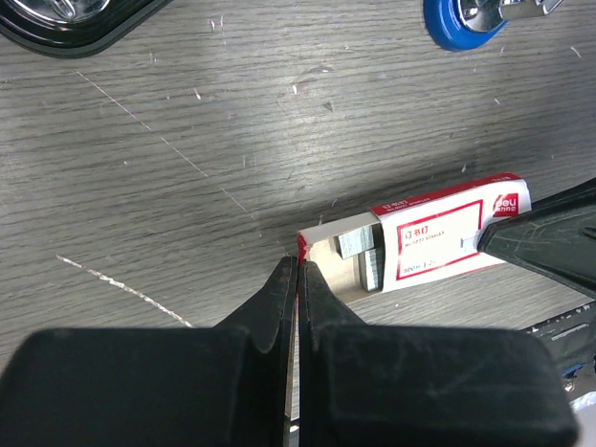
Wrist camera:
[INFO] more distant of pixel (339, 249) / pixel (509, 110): pixel (509, 110)
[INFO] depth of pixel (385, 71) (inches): 5.8
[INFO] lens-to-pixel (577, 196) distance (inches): 5.9
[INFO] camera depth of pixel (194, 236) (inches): 5.7
